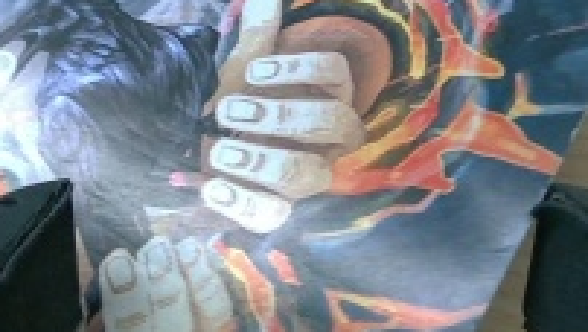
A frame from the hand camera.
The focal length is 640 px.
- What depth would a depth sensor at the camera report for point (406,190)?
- 0.092 m
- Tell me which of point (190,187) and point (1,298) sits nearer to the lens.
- point (1,298)
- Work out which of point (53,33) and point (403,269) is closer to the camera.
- point (403,269)
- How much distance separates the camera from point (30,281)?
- 0.073 m
